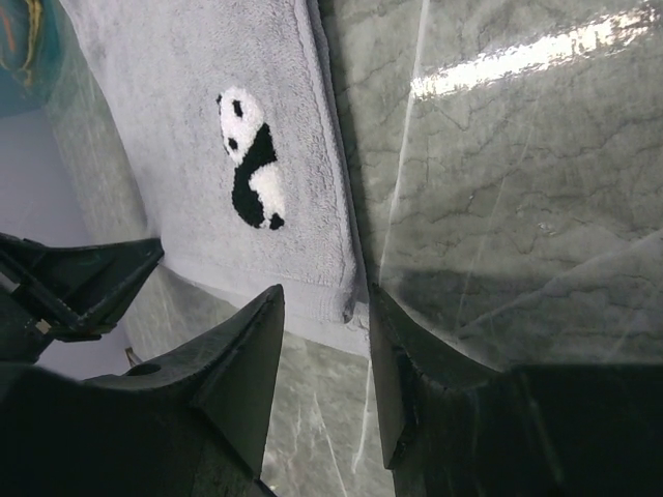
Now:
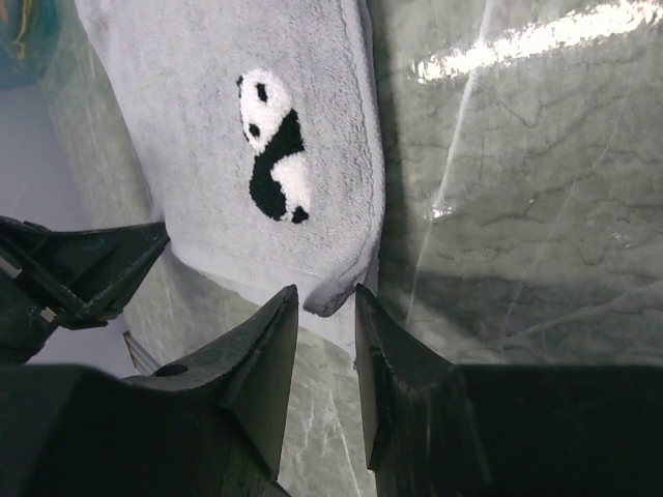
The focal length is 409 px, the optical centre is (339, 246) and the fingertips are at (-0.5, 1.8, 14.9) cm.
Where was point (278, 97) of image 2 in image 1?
[251, 113]
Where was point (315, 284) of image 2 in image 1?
[294, 287]
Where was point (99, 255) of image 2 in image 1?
[95, 270]
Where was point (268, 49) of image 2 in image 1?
[241, 69]
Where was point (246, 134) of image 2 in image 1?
[226, 147]
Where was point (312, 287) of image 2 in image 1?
[291, 290]
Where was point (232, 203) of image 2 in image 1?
[218, 214]
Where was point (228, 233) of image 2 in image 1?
[215, 243]
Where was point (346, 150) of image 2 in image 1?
[310, 159]
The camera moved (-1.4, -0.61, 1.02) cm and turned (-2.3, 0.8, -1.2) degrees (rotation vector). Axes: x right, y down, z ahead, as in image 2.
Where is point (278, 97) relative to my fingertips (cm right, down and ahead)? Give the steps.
Same point in image 1: (251, 113)
Lens distortion: small
With the camera's turn undone = (251, 113) rotated by (2.3, -0.8, 1.2) degrees = (247, 92)
Shift in x = 247 − 278 = -31 px
Pixels from centre = 247 − 339 = -92 px
Depth = (focal length × move right − pixels from centre × move ahead) ÷ shift = (409 × (-1.4) − (-92) × 1.02) ÷ (-31) = (-572.6 − (-93.84)) ÷ (-31) = -478.76 ÷ (-31) = 15.4 cm
Right of the camera = (x − centre x) × depth ÷ focal length = (278 − 339) × 15.4 ÷ 409 = -2.3 cm
Down from the camera = (y − centre y) × depth ÷ focal length = (97 − 246) × 15.4 ÷ 409 = -5.6 cm
From the fingertips = (right, down, depth) − fingertips = (-2.3, -5.6, 15.4) − (-0.5, 1.8, 14.9) = (-1.8, -7.4, 0.5) cm
Is that point where the fingertips would close? no
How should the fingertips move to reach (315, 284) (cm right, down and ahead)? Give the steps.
Same point in image 1: (294, 287)
Lens distortion: small
With the camera's turn undone = (294, 287) rotated by (2.3, -0.8, 1.2) degrees = (288, 270)
Shift in x = 288 − 315 = -27 px
Pixels from centre = 288 − 339 = -51 px
Depth = (focal length × move right − pixels from centre × move ahead) ÷ shift = (409 × (-1.4) − (-51) × 1.02) ÷ (-27) = (-572.6 − (-52.02)) ÷ (-27) = -520.58 ÷ (-27) = 19.3 cm
Right of the camera = (x − centre x) × depth ÷ focal length = (315 − 339) × 19.3 ÷ 409 = -1.1 cm
Down from the camera = (y − centre y) × depth ÷ focal length = (284 − 246) × 19.3 ÷ 409 = 1.8 cm
From the fingertips = (right, down, depth) − fingertips = (-1.1, 1.8, 19.3) − (-0.5, 1.8, 14.9) = (-0.6, 0.0, 4.4) cm
Is that point where the fingertips would close? no
